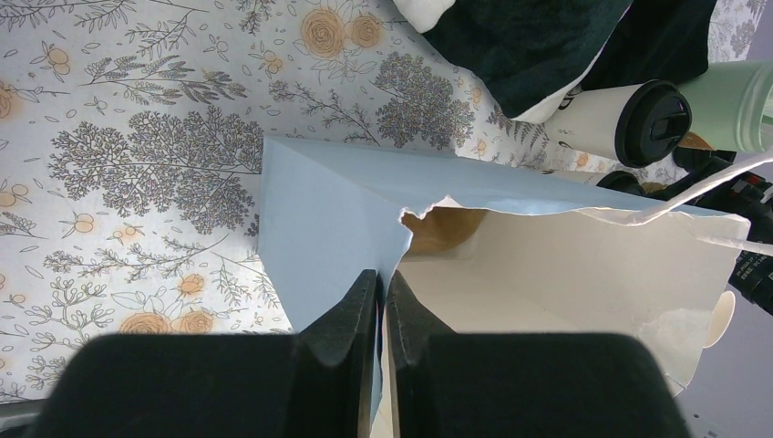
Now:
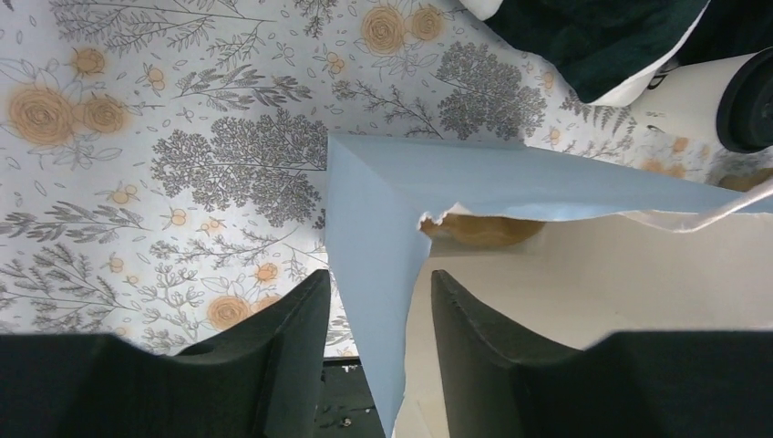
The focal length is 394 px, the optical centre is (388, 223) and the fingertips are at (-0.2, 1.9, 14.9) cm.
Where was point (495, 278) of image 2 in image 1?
[430, 282]
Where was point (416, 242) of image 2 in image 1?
[390, 239]
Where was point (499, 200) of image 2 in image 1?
[480, 195]
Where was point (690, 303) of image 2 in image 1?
[610, 295]
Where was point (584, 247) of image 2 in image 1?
[514, 250]
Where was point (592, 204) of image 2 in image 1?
[556, 201]
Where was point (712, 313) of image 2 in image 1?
[629, 306]
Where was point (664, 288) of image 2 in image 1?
[587, 283]
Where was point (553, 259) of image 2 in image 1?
[485, 263]
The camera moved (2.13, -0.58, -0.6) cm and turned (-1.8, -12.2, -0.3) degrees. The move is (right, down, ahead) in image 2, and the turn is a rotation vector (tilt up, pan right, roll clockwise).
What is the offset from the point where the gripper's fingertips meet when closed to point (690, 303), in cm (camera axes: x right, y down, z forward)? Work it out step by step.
In image 1: (610, 295)
Lens distortion: small
Corrected for the turn = (610, 295) rotated by (1.8, 12.2, 0.3) degrees = (735, 295)
Parallax in x = 735 − 690 = 45 px
Pixels from centre = 735 − 388 = 347 px
Depth = (focal length × move right − pixels from centre × move ahead) ÷ parallax = (394 × 2.13 − 347 × (-0.6)) ÷ 45 = (839.22 − (-208.2)) ÷ 45 = 1047.42 ÷ 45 = 23.3 cm
Right of the camera ≈ 18.2 cm
Down from the camera ≈ 4.8 cm
From the fingertips = (right, down, depth) − fingertips = (18.2, 4.8, 23.3) − (-0.2, 1.9, 14.9) = (18.4, 2.9, 8.4) cm
Between the fingers? no
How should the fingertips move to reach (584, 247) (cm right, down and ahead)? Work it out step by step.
In image 1: (514, 250)
Lens distortion: small
Corrected for the turn = (514, 250) rotated by (1.8, 12.2, 0.3) degrees = (614, 241)
Parallax in x = 614 − 584 = 30 px
Pixels from centre = 614 − 388 = 226 px
Depth = (focal length × move right − pixels from centre × move ahead) ÷ parallax = (394 × 2.13 − 226 × (-0.6)) ÷ 30 = (839.22 − (-135.6)) ÷ 30 = 974.82 ÷ 30 = 32.5 cm
Right of the camera ≈ 16.4 cm
Down from the camera ≈ 2.0 cm
From the fingertips = (right, down, depth) − fingertips = (16.4, 2.0, 32.5) − (-0.2, 1.9, 14.9) = (16.6, 0.1, 17.6) cm
Between the fingers? no
